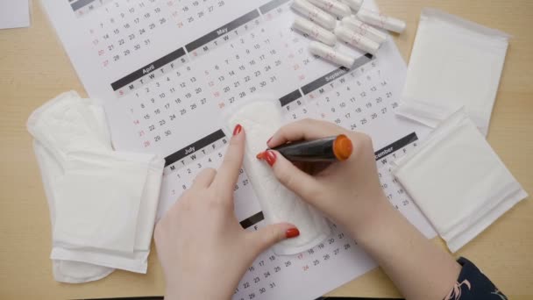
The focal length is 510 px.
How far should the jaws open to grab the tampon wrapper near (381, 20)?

about 14 mm

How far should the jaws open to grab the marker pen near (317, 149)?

about 18 mm

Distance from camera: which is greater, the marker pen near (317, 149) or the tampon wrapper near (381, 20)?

the tampon wrapper

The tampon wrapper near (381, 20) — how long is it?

about 53 mm

